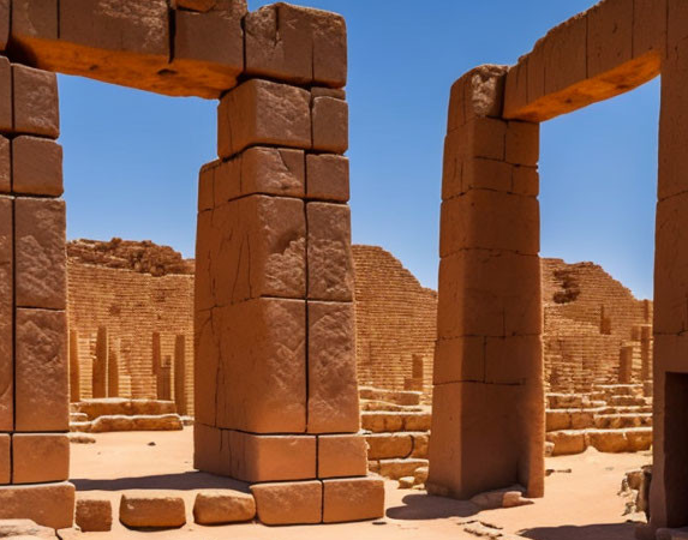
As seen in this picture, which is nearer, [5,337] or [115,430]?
[5,337]

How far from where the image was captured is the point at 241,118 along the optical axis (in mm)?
7419

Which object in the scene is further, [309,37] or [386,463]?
[386,463]

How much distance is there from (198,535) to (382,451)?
605 cm

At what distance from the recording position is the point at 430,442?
32.7ft

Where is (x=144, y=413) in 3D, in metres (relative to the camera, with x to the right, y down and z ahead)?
(-3.34, 2.41, 14.93)

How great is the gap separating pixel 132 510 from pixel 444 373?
427 centimetres

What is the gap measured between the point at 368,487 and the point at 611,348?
29.6 meters

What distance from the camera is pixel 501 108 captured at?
986 cm

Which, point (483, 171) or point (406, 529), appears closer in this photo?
point (406, 529)

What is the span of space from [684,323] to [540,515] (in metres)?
2.65

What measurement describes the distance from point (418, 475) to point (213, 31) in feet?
20.4

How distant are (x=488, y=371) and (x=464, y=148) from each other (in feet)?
7.87

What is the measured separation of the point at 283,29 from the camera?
7460 mm

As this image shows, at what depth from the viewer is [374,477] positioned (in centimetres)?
762

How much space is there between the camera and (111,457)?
33.8 feet

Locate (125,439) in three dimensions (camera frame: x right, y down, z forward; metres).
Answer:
(-3.11, 2.42, 12.65)

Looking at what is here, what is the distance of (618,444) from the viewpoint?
14.2 metres

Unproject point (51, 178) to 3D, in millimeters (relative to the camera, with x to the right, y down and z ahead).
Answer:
(-2077, -651, 6294)

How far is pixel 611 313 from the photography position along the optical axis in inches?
1606

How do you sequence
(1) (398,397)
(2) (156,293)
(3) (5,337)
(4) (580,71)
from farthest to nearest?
(2) (156,293) → (1) (398,397) → (4) (580,71) → (3) (5,337)

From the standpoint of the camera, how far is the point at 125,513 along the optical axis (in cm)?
647

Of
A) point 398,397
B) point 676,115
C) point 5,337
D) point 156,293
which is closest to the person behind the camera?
point 5,337
